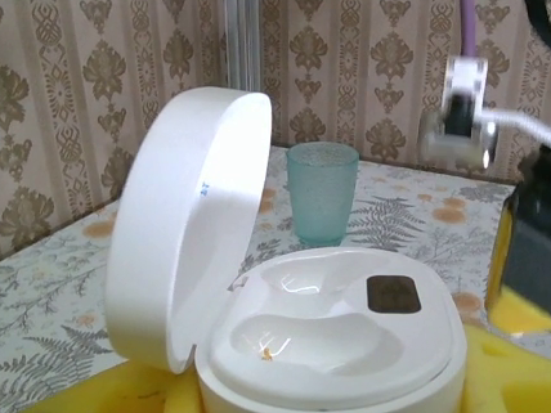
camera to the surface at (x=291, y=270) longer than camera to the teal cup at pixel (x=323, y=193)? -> No.
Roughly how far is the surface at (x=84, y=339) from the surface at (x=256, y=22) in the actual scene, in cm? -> 59.0
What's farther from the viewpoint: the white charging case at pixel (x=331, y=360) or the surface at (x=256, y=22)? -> surface at (x=256, y=22)
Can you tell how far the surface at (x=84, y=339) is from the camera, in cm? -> 42.8
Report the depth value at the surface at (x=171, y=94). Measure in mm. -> 747
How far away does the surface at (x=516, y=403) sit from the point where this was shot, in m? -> 0.067
